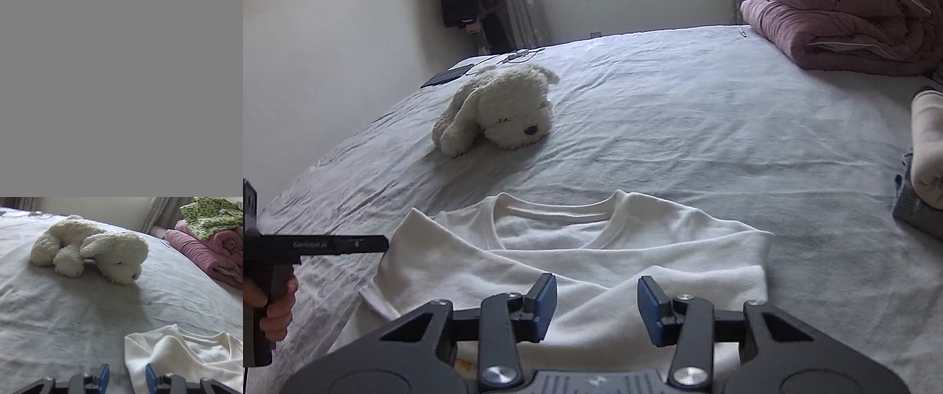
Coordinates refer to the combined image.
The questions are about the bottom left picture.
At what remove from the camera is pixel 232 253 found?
32.89 inches

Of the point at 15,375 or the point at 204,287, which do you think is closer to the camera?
the point at 15,375

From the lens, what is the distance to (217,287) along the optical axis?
716mm

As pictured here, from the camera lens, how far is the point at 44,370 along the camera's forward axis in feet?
0.511

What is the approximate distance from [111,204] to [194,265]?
1.661 meters

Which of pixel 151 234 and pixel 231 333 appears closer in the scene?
pixel 231 333

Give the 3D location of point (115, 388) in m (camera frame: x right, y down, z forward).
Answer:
(-0.007, 0.098, 0.166)

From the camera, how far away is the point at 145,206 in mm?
2135

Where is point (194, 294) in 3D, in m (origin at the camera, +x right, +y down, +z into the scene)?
(0.229, -0.008, 0.514)

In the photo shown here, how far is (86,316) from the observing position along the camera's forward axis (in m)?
0.254

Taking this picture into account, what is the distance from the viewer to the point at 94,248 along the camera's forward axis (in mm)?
334

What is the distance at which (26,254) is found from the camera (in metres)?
0.374

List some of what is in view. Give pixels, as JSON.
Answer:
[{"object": "shirt", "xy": [187, 363]}]

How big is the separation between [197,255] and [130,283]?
689 millimetres

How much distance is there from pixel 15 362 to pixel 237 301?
0.823m

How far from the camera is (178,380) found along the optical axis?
0.086 meters

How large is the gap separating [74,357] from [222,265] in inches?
35.93

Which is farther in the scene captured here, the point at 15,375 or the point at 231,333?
the point at 231,333
